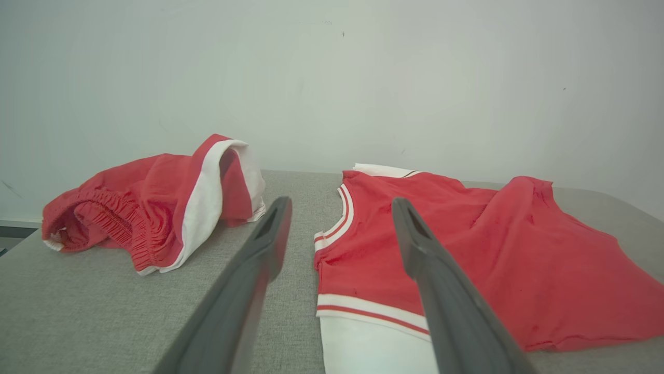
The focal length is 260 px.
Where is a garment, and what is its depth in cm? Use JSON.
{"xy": [148, 208], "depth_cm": 23.8}
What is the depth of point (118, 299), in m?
0.21
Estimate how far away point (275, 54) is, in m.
0.53
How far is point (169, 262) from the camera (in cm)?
23.3
